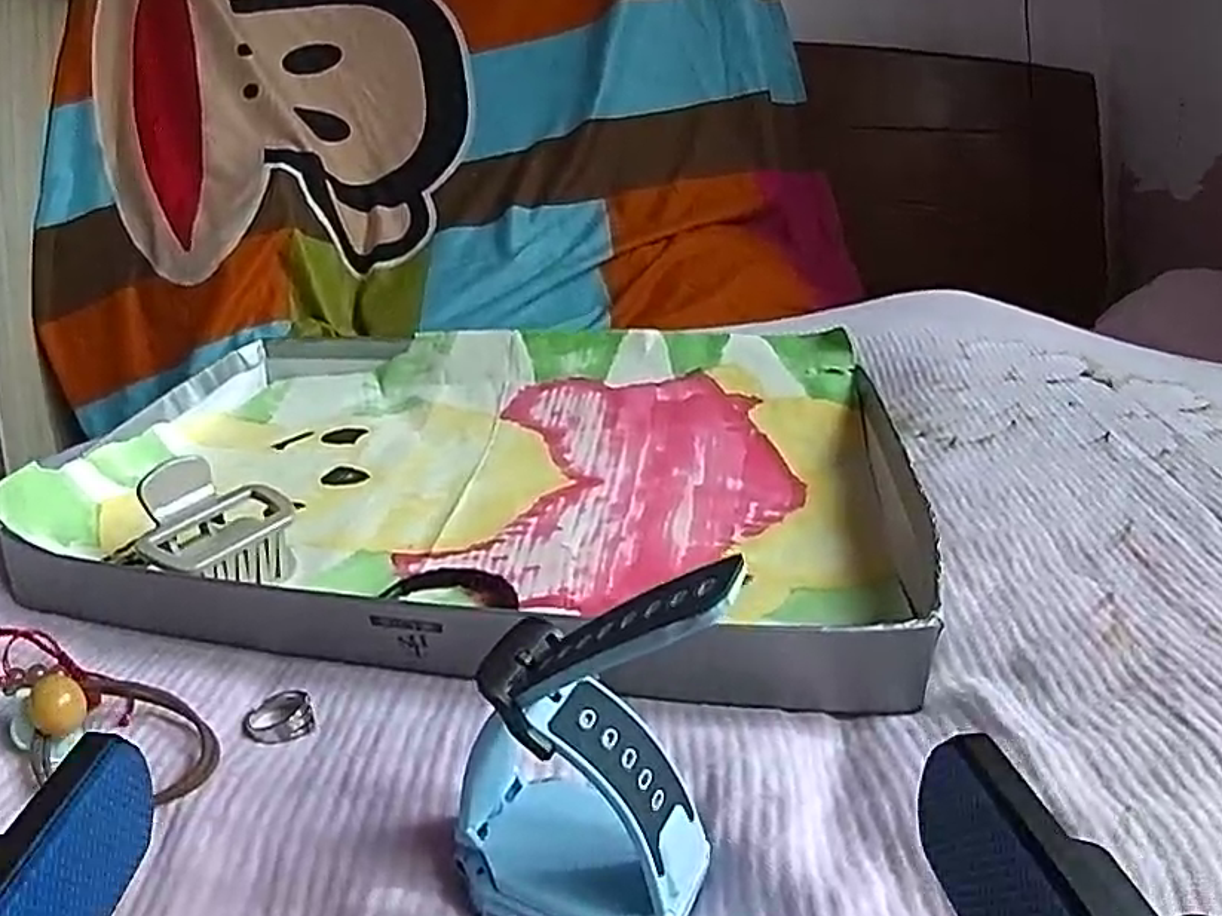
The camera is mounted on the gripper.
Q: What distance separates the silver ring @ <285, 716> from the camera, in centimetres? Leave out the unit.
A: 25.6
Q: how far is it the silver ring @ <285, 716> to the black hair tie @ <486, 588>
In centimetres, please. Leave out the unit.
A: 9.6
